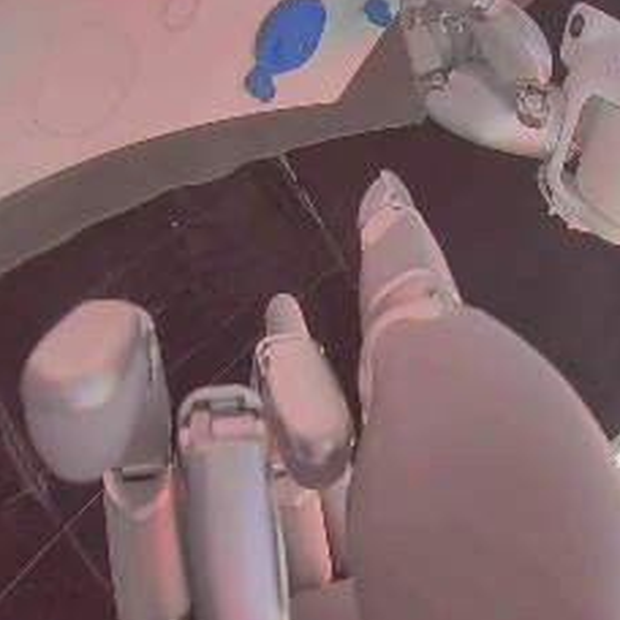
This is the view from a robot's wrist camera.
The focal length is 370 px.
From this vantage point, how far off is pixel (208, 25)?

21.8 cm.

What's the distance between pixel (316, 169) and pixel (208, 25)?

80.0 cm.

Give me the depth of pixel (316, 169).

99.7 cm.

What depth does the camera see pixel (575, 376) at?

92.8 cm.

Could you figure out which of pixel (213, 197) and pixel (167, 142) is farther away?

Pixel (213, 197).

